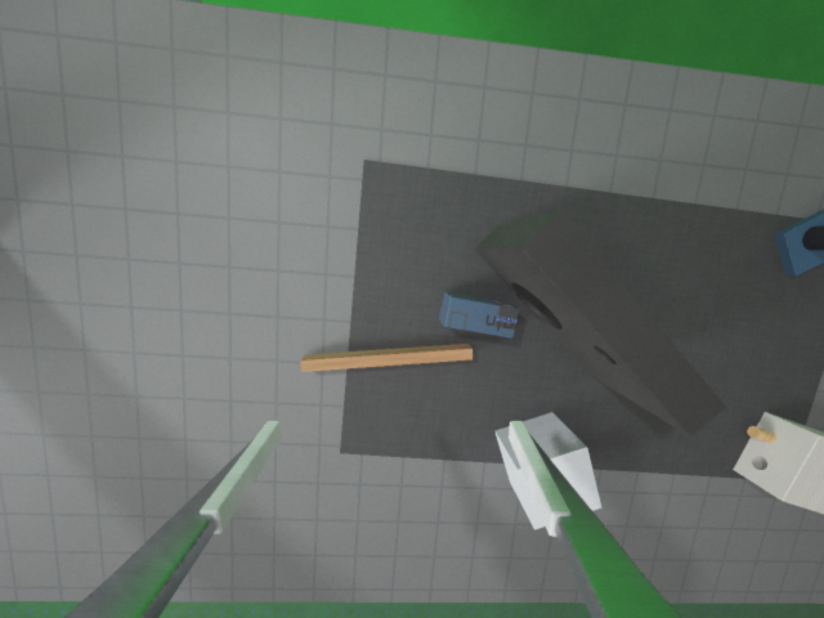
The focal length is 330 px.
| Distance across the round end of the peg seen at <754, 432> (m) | 0.011 m |
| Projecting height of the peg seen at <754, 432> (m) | 0.018 m |
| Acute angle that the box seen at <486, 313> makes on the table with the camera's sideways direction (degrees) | 11 degrees |
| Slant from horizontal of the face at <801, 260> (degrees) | 0 degrees |
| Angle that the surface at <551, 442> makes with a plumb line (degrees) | 0 degrees |
